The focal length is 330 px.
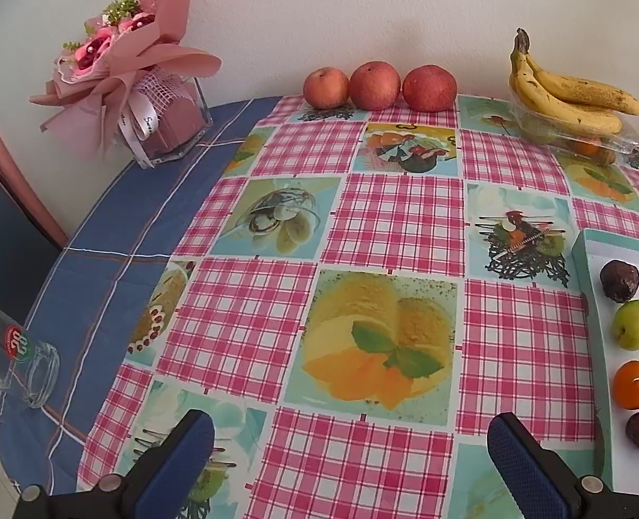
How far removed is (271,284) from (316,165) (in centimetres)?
15.8

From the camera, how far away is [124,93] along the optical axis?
12.24 inches

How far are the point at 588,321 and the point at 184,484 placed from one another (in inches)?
10.34

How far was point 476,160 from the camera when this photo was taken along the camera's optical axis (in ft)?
1.04

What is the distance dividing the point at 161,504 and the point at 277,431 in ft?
0.47

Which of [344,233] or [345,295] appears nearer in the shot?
[345,295]

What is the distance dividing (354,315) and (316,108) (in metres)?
0.37

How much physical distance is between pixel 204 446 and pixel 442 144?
0.37m

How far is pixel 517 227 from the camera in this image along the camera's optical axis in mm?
258

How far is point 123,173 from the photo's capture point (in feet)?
1.66

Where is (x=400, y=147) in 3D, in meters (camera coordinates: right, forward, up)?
(0.088, 0.351, 0.129)

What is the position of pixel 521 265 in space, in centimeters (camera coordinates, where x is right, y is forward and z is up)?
(16.4, 23.4, 0.1)

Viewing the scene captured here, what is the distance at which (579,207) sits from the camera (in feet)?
0.83

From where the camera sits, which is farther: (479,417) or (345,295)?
(345,295)

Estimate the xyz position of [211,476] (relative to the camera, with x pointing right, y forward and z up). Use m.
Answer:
(-0.076, 0.175, -0.139)

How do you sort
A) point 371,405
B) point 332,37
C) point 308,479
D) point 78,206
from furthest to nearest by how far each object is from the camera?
1. point 78,206
2. point 332,37
3. point 371,405
4. point 308,479

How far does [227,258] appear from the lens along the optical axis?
0.30 metres

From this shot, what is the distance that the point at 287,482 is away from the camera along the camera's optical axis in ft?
0.55

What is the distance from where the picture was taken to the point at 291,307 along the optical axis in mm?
252

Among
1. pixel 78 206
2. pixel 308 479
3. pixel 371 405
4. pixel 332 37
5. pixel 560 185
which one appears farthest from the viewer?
pixel 78 206

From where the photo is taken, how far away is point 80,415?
8.91 inches

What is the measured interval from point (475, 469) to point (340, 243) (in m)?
0.20
